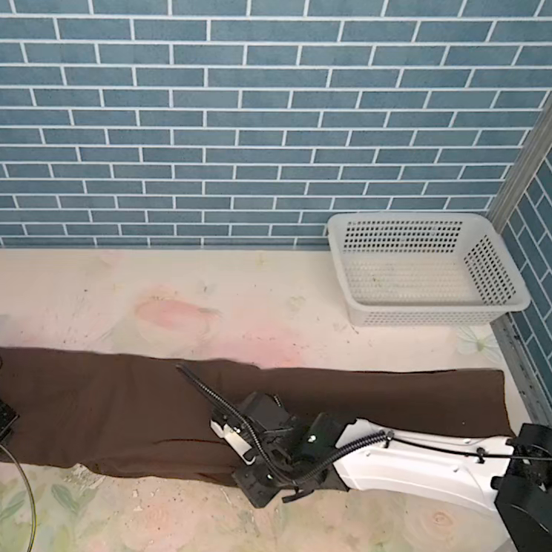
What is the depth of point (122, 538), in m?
0.842
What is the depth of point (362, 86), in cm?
96.6
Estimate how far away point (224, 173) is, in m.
1.115
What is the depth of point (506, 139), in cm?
106.0
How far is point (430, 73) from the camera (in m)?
0.954
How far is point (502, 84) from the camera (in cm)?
96.9
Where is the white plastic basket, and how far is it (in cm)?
(420, 268), 120.2 cm
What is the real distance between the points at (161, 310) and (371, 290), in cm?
44.7
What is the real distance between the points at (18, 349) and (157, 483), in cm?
39.1
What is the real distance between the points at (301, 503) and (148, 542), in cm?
25.1
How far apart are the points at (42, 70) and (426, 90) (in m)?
0.679
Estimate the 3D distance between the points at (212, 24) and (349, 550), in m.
0.857
